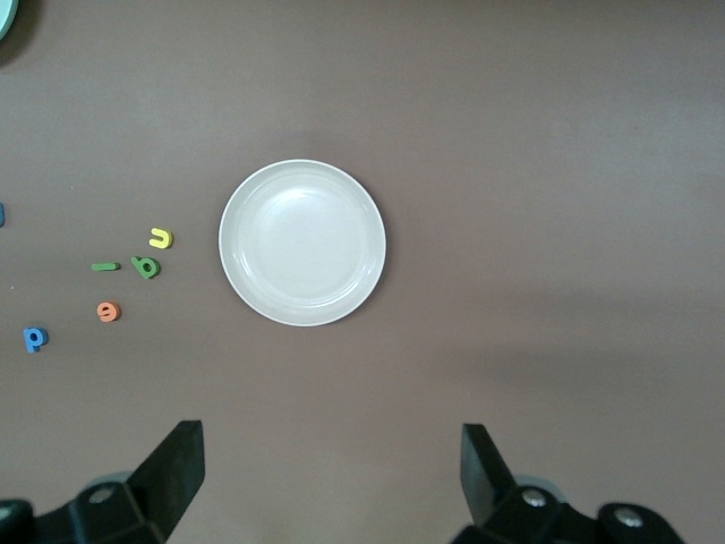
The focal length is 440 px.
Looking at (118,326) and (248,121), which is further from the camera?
(118,326)

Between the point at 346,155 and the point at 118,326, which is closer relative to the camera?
the point at 346,155

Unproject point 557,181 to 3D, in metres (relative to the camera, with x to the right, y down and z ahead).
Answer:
(0.227, -0.109, 0.515)

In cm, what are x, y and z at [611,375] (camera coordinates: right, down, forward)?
(31.2, 12.9, 55.3)

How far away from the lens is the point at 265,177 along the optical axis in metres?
0.516

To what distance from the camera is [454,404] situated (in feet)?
1.870

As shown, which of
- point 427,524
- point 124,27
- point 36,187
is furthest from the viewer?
point 427,524

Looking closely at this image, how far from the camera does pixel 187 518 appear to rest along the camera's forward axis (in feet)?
2.058

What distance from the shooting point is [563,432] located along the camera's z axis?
0.569 meters

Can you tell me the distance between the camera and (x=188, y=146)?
0.529 m

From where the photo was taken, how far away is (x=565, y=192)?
51.7cm

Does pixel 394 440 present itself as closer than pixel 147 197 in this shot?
No

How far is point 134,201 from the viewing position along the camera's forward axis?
21.43 inches

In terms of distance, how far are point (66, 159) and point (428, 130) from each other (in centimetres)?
44.7

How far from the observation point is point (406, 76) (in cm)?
50.3

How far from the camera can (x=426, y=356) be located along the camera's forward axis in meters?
0.561

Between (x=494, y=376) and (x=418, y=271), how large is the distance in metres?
0.169

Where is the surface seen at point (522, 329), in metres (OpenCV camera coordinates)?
(0.197, 0.070, 0.549)

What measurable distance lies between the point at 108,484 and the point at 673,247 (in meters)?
0.605

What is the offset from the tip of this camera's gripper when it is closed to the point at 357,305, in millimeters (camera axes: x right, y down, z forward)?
(1, -21, 369)

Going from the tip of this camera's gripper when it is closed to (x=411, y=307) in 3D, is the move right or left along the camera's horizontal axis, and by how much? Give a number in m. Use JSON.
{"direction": "right", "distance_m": 0.069}

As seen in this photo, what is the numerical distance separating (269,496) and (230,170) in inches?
17.60

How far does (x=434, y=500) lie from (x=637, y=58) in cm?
60.2

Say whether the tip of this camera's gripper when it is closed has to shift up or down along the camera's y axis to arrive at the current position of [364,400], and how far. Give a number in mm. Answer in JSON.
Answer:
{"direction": "down", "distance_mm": 107}

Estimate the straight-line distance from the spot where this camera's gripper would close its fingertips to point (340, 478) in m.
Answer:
0.490

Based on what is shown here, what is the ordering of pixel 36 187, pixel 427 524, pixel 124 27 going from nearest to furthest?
pixel 124 27, pixel 36 187, pixel 427 524

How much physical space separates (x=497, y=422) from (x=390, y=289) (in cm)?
22.6
